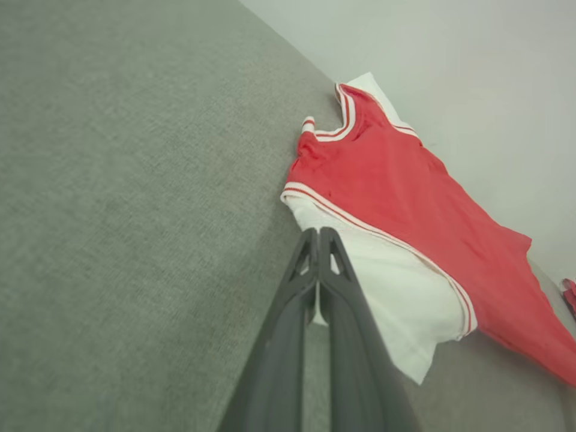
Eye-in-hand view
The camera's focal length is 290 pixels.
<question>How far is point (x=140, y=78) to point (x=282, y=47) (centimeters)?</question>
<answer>23.3 cm</answer>
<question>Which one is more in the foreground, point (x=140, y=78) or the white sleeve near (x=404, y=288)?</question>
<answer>the white sleeve near (x=404, y=288)</answer>
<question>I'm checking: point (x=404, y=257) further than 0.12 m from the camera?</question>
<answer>yes</answer>
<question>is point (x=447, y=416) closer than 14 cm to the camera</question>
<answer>no</answer>
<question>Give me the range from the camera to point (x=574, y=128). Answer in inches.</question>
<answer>20.1 in</answer>
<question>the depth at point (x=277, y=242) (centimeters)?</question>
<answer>18.8 cm</answer>
